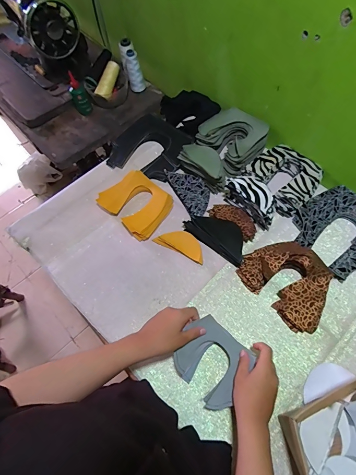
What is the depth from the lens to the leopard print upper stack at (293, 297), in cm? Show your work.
Edges: (244, 255), (318, 325)
True span parallel to the image plane ≈ 20.5 cm
Span in the image = √((318 − 244)² + (325 − 255)²) = 102 px
Focal length ≈ 290 px
Depth = focal length × true span / span in the image = 290 × 20.5 / 102 = 58.3 cm
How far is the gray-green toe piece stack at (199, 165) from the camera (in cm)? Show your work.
Edges: (180, 152), (224, 184)
True span parallel to the image plane ≈ 13.1 cm
Span in the image = √((224 − 180)² + (184 − 152)²) = 54 px
Depth = focal length × true span / span in the image = 290 × 13.1 / 54 = 70.4 cm
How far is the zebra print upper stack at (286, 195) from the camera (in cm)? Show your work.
Edges: (262, 152), (308, 200)
True span parallel to the image plane ≈ 15.9 cm
Span in the image = √((308 − 262)² + (200 − 152)²) = 66 px
Depth = focal length × true span / span in the image = 290 × 15.9 / 66 = 69.9 cm
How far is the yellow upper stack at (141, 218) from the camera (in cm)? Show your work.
Edges: (100, 192), (150, 236)
True span parallel to the image plane ≈ 15.8 cm
Span in the image = √((150 − 100)² + (236 − 192)²) = 67 px
Depth = focal length × true span / span in the image = 290 × 15.8 / 67 = 68.4 cm
